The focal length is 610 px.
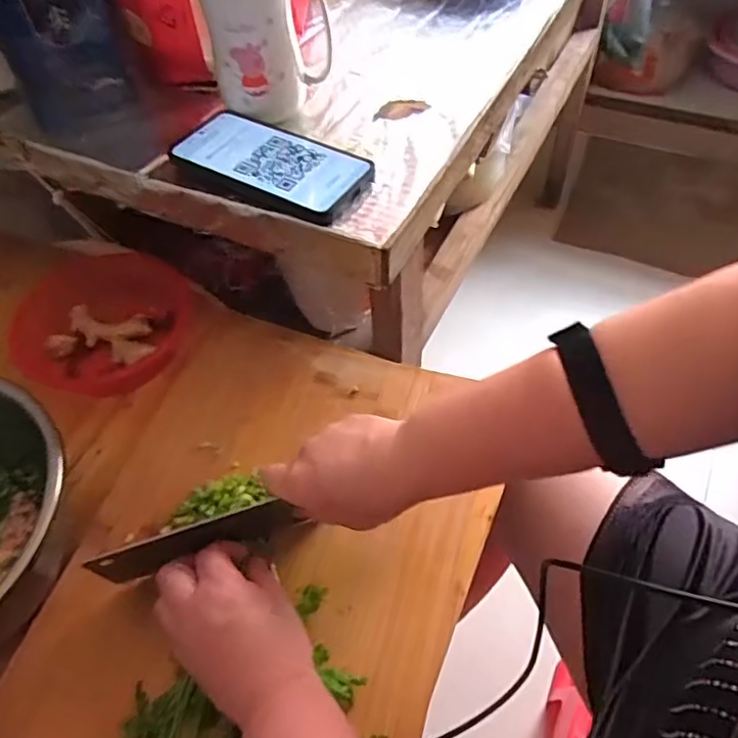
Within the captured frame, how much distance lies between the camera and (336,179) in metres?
0.477

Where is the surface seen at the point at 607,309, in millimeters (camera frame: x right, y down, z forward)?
(581, -146, 1476)

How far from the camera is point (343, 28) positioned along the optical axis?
64.4 cm

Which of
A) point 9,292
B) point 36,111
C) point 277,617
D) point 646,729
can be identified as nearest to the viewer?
point 646,729

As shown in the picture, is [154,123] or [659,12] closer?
[154,123]

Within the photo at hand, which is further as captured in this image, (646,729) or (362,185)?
(362,185)

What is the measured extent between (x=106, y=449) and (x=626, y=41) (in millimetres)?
1440

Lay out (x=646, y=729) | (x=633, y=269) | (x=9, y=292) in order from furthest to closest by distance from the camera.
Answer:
(x=633, y=269) → (x=9, y=292) → (x=646, y=729)

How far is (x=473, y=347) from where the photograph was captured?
1505 millimetres

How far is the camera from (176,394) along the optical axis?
1.937 feet

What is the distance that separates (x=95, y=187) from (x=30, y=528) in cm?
29.5

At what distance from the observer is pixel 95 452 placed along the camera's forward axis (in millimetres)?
568

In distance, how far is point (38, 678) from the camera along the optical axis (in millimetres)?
436

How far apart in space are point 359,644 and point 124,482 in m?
0.266

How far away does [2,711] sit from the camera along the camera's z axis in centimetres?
42.3

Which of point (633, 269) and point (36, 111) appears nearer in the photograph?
point (36, 111)

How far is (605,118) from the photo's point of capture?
1.795 metres

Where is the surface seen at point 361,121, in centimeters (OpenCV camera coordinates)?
(-0.7, -22.2, 54.4)

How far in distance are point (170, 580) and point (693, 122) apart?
1969mm

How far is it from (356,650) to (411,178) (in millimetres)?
360

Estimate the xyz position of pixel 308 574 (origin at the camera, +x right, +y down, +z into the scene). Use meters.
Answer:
(-0.047, 0.159, 0.467)

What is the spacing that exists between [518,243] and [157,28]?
3.634 feet

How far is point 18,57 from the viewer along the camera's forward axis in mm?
514
